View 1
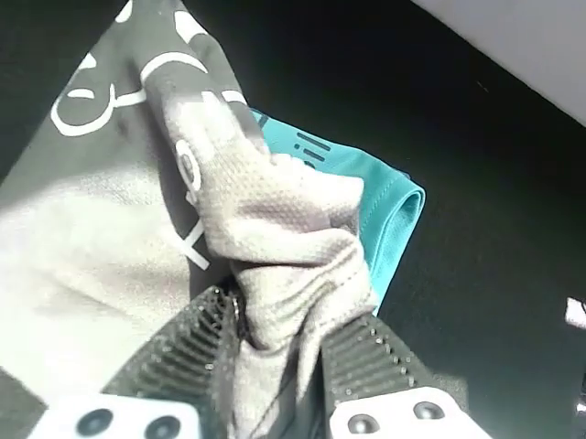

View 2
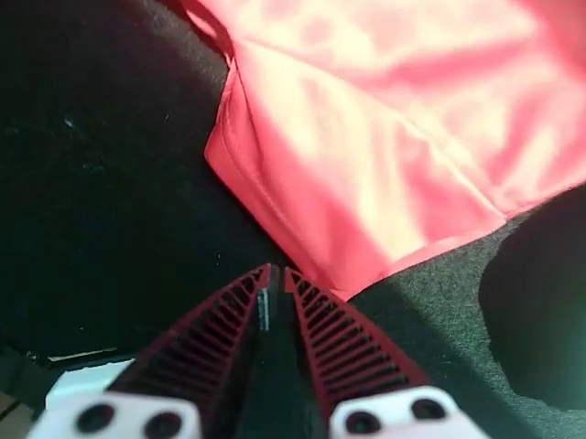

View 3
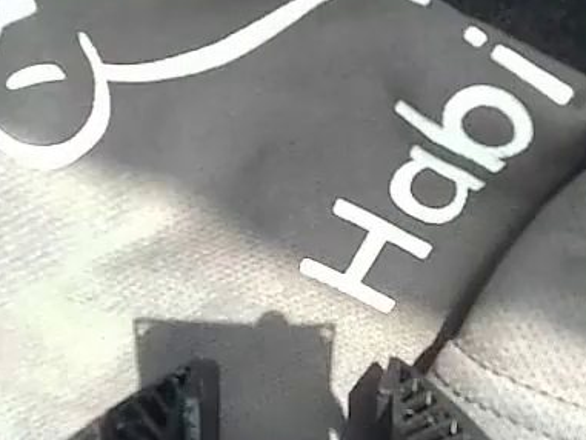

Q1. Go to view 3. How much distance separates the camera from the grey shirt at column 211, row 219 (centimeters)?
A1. roughly 14.1cm

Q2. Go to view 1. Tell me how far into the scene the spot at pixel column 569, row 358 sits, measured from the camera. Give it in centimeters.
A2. roughly 34.7cm

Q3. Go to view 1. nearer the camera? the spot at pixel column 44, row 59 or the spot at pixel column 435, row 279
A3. the spot at pixel column 44, row 59

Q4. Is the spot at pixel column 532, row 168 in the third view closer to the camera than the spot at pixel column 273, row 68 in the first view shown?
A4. yes

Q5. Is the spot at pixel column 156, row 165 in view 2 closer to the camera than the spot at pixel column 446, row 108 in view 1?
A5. yes

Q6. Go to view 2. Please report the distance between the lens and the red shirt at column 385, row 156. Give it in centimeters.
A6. roughly 19.5cm

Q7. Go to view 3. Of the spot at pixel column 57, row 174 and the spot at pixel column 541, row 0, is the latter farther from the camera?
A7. yes

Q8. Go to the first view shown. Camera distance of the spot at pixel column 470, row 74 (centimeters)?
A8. roughly 32.5cm

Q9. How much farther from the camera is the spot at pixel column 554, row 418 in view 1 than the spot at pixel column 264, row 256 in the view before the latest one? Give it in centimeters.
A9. 11.7cm

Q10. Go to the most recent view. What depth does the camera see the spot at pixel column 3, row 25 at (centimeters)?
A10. roughly 13.3cm

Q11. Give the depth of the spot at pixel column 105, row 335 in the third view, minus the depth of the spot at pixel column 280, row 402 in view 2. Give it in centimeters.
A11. -12.2cm

